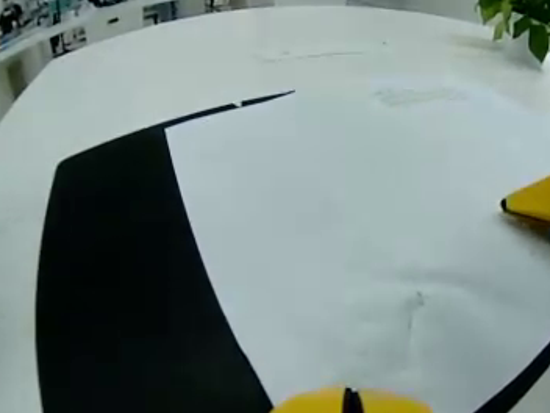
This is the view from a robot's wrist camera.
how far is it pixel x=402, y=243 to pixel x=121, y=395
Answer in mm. 159 mm
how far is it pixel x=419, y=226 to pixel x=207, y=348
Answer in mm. 130 mm
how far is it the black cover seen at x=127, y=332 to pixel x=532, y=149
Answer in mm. 348 mm
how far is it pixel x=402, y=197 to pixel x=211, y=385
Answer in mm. 151 mm
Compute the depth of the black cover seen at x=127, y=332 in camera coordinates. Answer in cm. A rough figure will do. 14 cm
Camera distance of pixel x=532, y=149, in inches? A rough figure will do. 9 in
